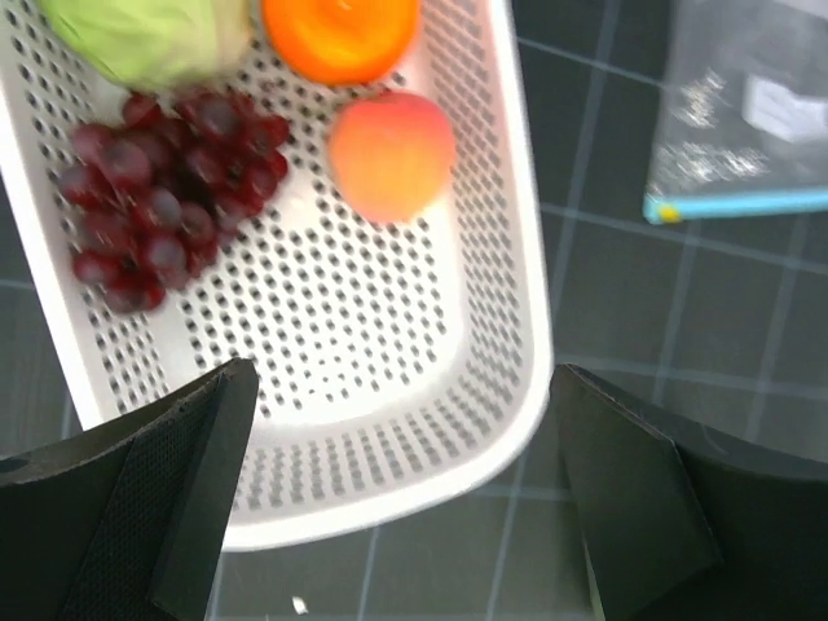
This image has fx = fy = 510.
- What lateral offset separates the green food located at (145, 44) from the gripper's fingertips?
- Left by 11.9cm.
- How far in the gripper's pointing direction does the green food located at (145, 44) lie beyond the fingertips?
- About 16.2cm.
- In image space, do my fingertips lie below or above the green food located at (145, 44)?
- Below.
